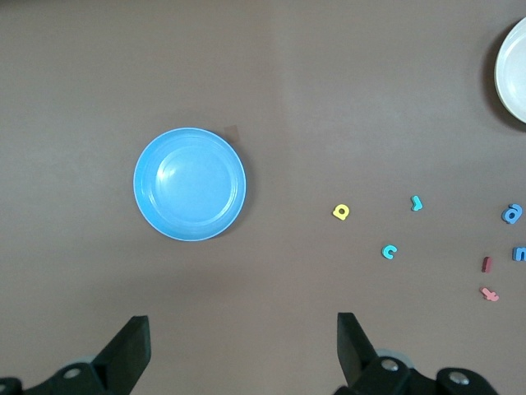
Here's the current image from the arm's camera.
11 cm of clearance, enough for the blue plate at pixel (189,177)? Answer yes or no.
no
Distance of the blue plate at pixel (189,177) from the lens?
57.4 cm
